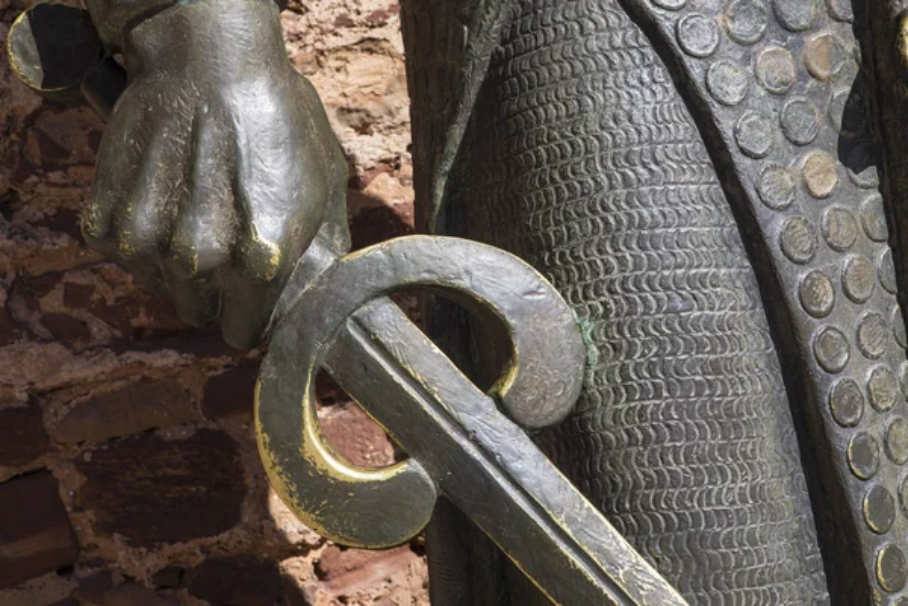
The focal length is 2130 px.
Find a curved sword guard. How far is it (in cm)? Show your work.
Location: (338, 306)
Opposite edges: (274, 482), (537, 273)
Span in pixels = √((537 − 274)² + (482 − 273)²) = 336 px
Actual span ≈ 20.9 cm
Depth = focal length × actual span / span in pixels = 2130 × 20.9 / 336 = 132.5 cm
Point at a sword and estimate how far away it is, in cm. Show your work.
Location: (403, 382)
Opposite edges: (21, 18), (666, 605)
Span in pixels = √((666 − 21)² + (605 − 18)²) = 872 px
Actual span ≈ 54.3 cm
Depth = focal length × actual span / span in pixels = 2130 × 54.3 / 872 = 132.6 cm
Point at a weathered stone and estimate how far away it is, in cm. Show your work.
Location: (164, 488)
Opposite edges: (79, 494), (244, 482)
Span in pixels = √((244 − 79)² + (494 − 482)²) = 165 px
Actual span ≈ 15.5 cm
Depth = focal length × actual span / span in pixels = 2130 × 15.5 / 165 = 200.1 cm
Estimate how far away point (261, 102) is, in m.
1.332
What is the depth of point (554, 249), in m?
1.349
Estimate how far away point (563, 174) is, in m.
1.345
